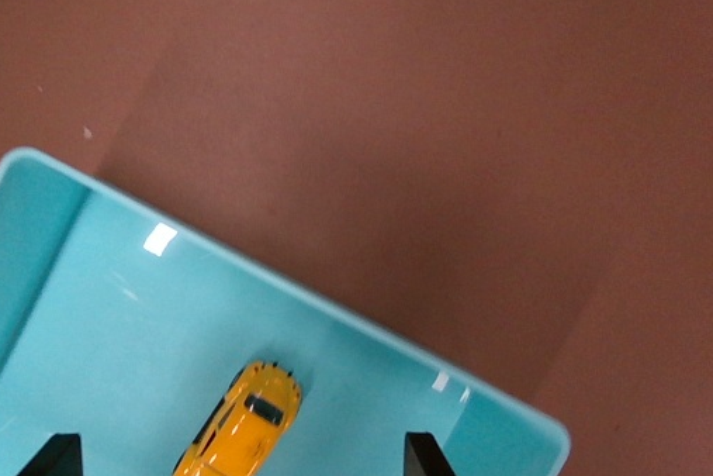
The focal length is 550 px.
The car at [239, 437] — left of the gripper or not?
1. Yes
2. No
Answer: 1. Yes
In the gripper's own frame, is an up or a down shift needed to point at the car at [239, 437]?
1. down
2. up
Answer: 1. down
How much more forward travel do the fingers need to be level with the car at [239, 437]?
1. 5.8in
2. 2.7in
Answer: 1. 5.8in
